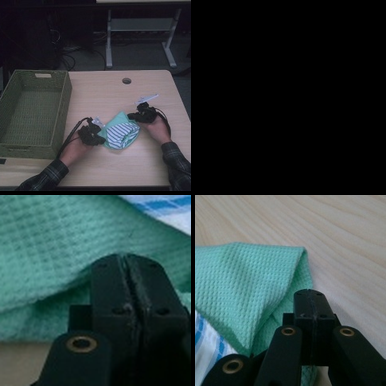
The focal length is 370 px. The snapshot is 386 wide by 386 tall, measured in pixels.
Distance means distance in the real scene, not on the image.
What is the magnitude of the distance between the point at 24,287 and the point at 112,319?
0.033m

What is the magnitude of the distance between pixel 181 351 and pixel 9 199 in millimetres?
63

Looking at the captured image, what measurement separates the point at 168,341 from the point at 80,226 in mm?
37

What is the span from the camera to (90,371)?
0.212 feet

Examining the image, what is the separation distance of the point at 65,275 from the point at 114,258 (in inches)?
0.53

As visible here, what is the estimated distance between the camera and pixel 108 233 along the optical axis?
0.300 ft

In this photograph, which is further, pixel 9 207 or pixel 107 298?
pixel 9 207

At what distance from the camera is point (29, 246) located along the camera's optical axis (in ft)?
0.344

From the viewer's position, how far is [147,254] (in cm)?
9.7

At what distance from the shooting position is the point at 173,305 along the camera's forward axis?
79 millimetres

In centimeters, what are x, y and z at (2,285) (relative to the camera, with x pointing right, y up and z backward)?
(-2.6, 0.2, -10.2)

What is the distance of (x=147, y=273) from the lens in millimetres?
89

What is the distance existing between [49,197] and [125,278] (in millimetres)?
34

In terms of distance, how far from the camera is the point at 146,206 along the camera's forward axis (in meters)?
0.103

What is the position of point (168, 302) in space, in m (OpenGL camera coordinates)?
(0.016, -0.002, -0.080)

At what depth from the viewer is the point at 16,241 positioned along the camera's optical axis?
0.105 metres

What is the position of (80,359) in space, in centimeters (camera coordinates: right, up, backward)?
(-0.3, -1.2, -6.7)

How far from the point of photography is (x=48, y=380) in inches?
2.45
